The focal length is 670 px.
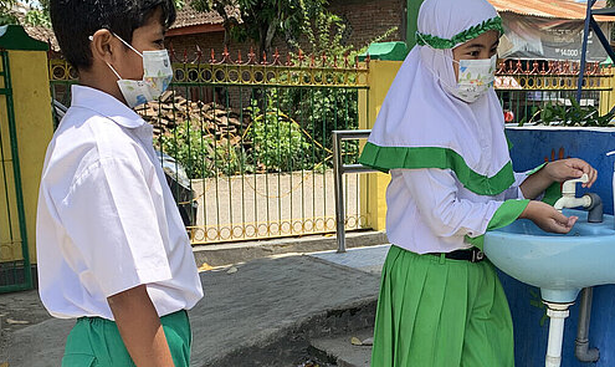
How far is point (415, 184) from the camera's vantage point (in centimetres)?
186

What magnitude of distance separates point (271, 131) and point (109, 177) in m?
7.61

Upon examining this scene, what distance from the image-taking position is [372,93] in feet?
21.3

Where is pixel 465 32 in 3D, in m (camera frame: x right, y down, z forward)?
(0.44, -0.42, 1.84)

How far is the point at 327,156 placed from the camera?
737cm

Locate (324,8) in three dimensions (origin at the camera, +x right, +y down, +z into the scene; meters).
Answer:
(0.42, -4.13, 15.72)

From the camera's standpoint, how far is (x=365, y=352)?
11.8ft

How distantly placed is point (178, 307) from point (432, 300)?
32.4 inches

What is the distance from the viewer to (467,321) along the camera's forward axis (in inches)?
75.8

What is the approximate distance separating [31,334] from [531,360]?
311cm

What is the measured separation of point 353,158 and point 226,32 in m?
7.85

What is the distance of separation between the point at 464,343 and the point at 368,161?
1.98 feet

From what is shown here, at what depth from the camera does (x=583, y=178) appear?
6.15 feet

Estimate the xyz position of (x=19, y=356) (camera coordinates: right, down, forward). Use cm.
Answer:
(-163, 98, 382)

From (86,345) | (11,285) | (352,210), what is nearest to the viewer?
(86,345)

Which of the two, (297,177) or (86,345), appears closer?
(86,345)

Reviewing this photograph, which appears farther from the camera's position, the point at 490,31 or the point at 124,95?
the point at 490,31

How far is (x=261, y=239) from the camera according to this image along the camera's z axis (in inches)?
251

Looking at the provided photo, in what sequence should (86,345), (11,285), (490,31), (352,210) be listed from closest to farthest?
(86,345), (490,31), (11,285), (352,210)

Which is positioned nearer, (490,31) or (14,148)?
(490,31)

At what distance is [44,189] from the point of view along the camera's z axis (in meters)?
1.28

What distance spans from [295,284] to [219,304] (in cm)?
55

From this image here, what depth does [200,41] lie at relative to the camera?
1739cm
